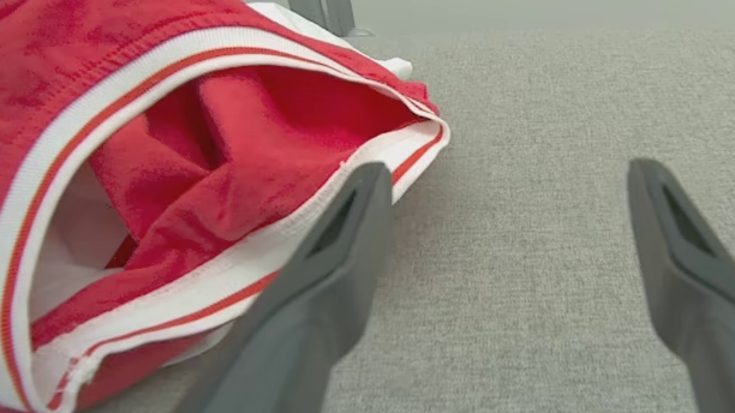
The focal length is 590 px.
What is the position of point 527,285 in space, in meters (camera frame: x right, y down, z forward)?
(0.060, 0.030, 0.219)

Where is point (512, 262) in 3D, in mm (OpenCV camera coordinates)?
(56, 22, 228)

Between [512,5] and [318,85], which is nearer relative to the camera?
[318,85]

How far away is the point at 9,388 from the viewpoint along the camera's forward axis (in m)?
0.18

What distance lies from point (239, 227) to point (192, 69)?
56 millimetres

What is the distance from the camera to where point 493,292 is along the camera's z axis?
0.22 m

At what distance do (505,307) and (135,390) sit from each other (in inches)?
4.96

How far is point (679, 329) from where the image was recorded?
8.0 centimetres

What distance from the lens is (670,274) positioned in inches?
3.09

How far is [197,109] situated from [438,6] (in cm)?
55.6

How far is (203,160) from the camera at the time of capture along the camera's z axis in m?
0.22

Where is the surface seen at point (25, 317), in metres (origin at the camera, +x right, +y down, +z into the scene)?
(-0.093, 0.030, 0.188)

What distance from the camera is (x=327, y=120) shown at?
222mm

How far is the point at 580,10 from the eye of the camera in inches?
26.65

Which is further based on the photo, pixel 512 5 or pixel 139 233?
pixel 512 5

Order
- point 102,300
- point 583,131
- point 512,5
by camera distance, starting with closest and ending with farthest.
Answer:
point 102,300, point 583,131, point 512,5

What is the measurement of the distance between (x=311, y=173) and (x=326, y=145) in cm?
2.1

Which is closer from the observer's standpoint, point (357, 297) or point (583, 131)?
point (357, 297)

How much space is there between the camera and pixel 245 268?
0.682 ft

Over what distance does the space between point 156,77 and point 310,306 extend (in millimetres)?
152

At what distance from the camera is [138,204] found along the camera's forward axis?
0.21 m

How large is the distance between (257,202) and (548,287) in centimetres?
10.7

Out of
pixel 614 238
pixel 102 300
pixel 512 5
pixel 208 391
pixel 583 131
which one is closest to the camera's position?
pixel 208 391
